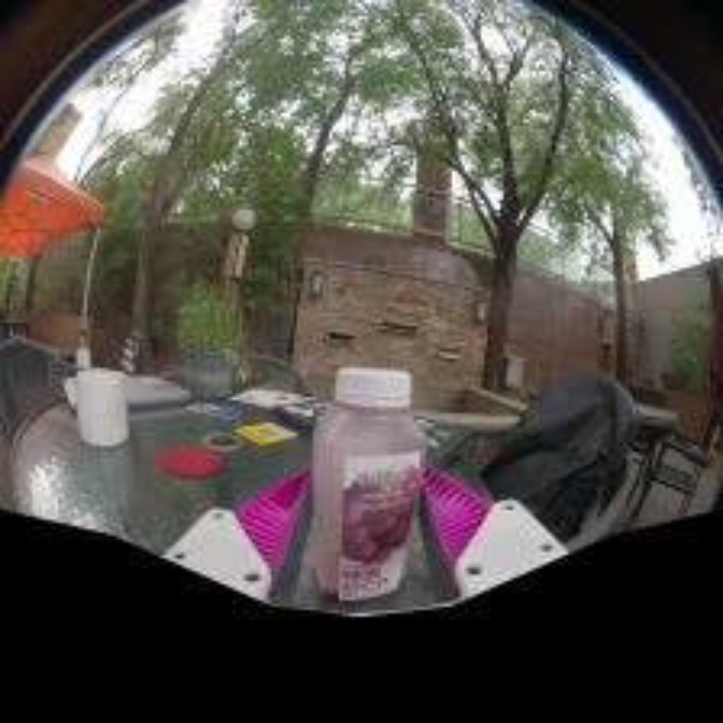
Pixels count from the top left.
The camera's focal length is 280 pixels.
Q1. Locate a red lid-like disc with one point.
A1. 192,463

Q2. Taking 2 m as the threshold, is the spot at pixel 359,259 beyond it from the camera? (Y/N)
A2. Y

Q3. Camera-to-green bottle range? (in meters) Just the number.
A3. Not in view

